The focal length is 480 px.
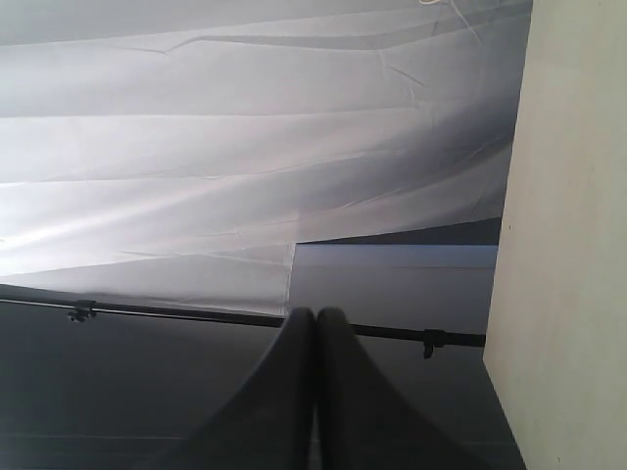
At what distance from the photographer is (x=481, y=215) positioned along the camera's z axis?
100.4cm

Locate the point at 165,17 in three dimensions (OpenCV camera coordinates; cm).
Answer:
(-22.5, -29.8, 74.2)

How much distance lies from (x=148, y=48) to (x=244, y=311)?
1.765ft

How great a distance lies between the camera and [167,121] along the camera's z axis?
0.822 meters

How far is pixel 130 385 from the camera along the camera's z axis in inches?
37.56

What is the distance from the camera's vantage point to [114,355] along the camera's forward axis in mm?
965

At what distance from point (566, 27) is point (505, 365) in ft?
1.467

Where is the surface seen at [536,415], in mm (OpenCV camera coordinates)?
(264, 239, 574)

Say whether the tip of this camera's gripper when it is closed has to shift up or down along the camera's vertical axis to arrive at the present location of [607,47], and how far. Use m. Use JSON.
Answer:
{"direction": "up", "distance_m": 0.175}

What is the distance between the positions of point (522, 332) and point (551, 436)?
4.95 inches

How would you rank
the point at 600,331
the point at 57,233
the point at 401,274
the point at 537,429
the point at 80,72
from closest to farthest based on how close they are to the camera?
the point at 600,331 < the point at 537,429 < the point at 80,72 < the point at 57,233 < the point at 401,274

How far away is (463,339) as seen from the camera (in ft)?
3.018

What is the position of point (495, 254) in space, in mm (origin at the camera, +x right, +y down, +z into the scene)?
(430, 98, 1142)

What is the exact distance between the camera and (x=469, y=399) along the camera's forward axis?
0.914m

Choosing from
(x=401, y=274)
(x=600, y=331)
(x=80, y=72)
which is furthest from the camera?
(x=401, y=274)

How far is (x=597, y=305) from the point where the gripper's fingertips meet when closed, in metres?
0.410

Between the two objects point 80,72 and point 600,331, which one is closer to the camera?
point 600,331

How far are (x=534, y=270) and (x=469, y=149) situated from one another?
0.354 meters

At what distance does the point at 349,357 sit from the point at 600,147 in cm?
43.2

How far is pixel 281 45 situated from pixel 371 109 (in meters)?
0.179

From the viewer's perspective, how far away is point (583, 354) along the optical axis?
0.464m

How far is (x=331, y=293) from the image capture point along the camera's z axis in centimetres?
110.0

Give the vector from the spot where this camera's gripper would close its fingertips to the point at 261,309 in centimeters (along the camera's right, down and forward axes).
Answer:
(-10.9, 17.2, 89.2)

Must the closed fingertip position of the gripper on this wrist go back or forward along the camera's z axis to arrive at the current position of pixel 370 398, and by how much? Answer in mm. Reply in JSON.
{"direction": "back", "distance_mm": 42}

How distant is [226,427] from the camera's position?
6.8 centimetres

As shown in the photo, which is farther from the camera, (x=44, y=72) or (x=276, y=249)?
(x=276, y=249)

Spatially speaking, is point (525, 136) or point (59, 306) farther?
point (59, 306)
